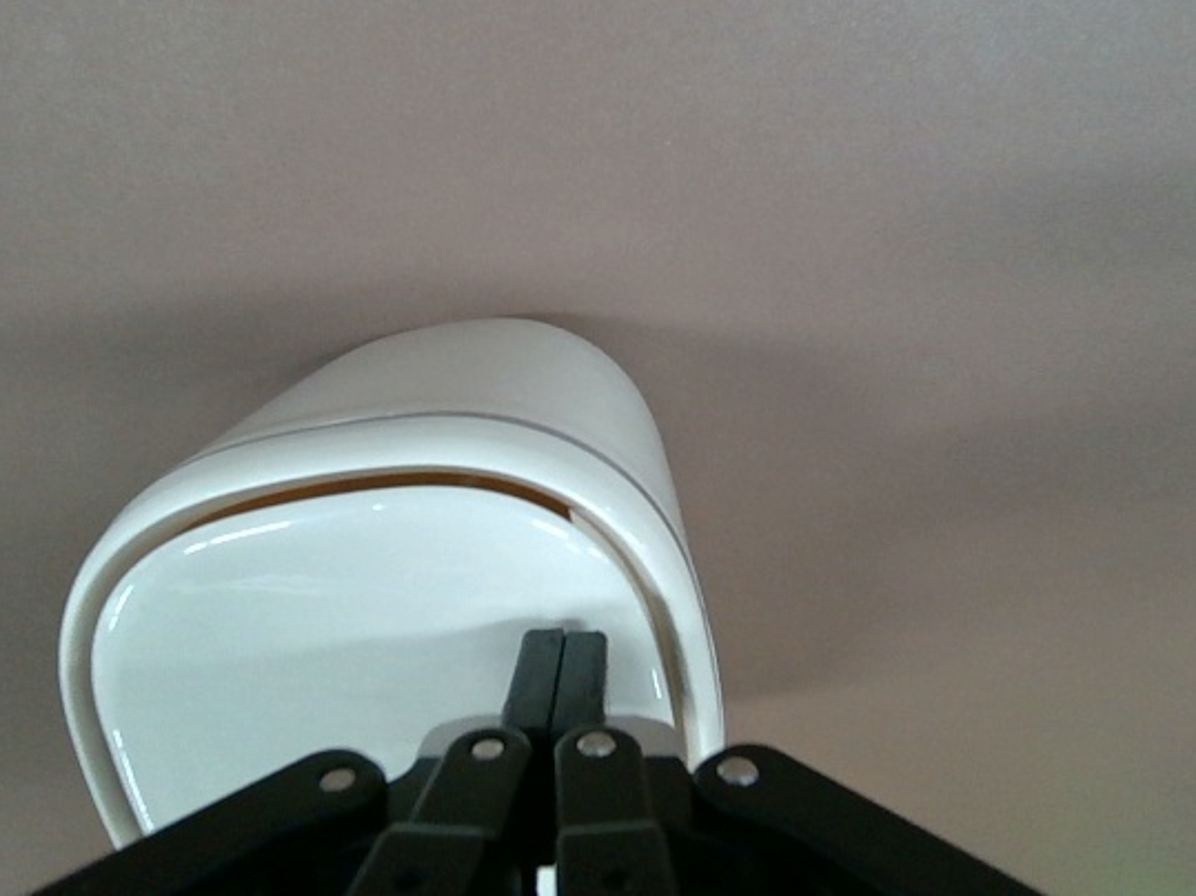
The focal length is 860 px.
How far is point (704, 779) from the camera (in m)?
0.104
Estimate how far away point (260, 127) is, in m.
0.266
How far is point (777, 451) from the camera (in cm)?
29.6
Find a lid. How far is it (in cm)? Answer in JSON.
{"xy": [358, 619], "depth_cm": 15.6}
